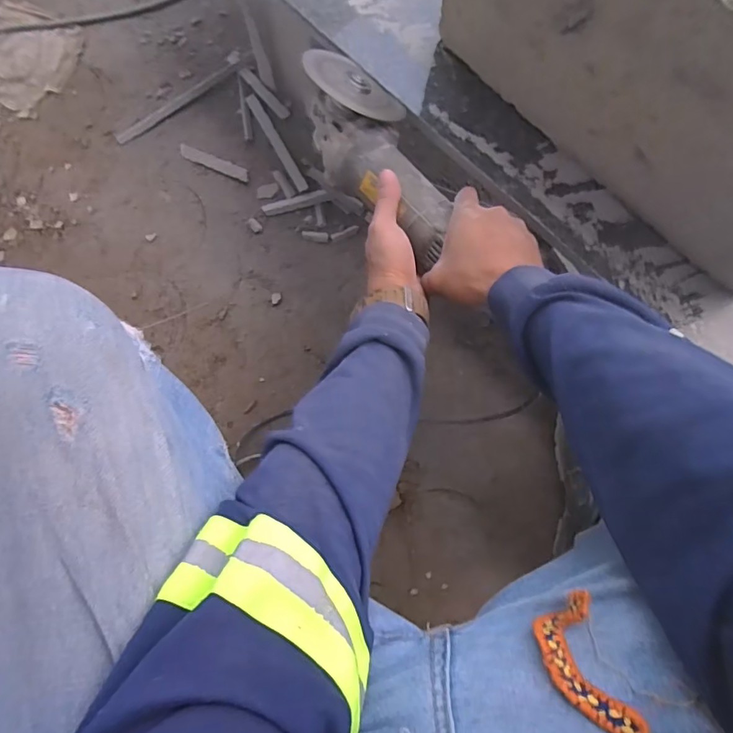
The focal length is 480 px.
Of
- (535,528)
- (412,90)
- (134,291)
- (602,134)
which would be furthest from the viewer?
(134,291)

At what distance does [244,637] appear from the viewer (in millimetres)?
206

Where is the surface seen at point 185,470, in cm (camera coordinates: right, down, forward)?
(-10.2, 5.8, 27.1)

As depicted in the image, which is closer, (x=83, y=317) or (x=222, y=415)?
(x=83, y=317)

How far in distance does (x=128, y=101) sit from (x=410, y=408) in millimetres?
743

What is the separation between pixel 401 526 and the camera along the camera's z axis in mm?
664

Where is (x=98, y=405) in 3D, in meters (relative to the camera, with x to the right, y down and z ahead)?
(-0.123, 0.018, 0.222)

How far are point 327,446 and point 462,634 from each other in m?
0.14

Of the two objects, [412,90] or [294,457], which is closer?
[294,457]

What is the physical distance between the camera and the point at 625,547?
0.866 ft

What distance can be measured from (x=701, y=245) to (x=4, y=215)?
0.92 meters

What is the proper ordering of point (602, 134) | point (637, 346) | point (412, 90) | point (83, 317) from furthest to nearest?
point (412, 90), point (602, 134), point (637, 346), point (83, 317)

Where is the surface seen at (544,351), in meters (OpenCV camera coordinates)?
(0.119, -0.010, 0.322)

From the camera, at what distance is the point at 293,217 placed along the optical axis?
743 millimetres

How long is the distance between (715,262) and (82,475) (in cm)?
50.5

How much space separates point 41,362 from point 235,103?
2.295 ft

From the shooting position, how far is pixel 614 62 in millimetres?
363

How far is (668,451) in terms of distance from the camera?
0.789 feet

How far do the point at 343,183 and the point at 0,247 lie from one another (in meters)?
0.60

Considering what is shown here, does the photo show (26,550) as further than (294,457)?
No

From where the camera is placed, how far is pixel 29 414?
202 mm

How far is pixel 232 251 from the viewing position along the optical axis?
0.73 metres

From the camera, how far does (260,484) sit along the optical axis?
0.29 meters
